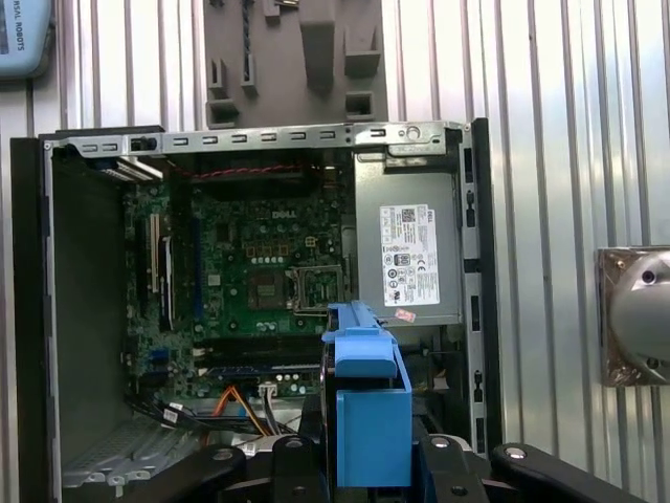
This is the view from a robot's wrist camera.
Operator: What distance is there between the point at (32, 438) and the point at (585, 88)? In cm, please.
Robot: 64.6 cm
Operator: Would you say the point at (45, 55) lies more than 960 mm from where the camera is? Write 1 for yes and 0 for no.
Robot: 0
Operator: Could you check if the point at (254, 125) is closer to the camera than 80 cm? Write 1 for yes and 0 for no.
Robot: 1
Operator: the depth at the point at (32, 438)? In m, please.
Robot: 0.303 m
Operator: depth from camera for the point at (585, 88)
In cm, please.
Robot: 48.7 cm
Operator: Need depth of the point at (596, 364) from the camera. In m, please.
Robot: 0.480 m
